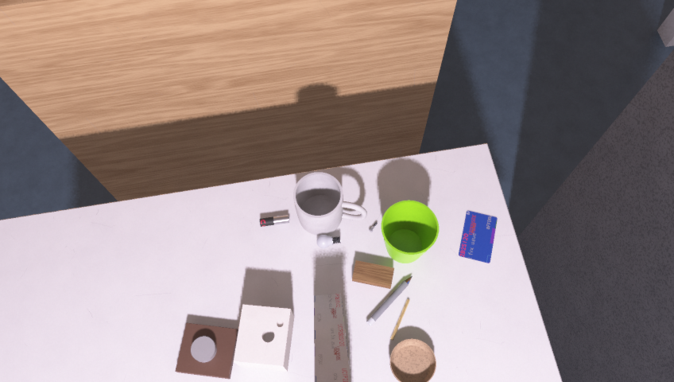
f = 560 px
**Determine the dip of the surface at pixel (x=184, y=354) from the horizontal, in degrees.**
0 degrees.

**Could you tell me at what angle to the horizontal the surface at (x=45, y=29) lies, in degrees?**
90 degrees.

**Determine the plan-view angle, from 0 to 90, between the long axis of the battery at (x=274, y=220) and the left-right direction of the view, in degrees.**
8 degrees.

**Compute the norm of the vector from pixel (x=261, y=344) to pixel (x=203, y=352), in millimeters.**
100 mm.

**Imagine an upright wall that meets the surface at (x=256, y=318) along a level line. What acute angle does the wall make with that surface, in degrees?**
90 degrees.

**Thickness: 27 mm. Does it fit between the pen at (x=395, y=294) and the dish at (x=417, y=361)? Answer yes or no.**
Yes.

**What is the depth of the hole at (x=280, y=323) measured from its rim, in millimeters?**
5 mm.

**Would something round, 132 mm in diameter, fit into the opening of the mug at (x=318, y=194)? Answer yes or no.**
No.

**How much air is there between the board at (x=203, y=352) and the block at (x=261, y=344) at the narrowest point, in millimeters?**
12 mm.

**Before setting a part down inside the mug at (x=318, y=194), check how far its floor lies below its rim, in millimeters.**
81 mm.

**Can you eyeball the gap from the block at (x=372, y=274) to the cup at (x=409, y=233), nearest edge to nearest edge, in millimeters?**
15 mm.

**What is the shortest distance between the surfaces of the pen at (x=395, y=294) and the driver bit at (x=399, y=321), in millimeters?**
14 mm.

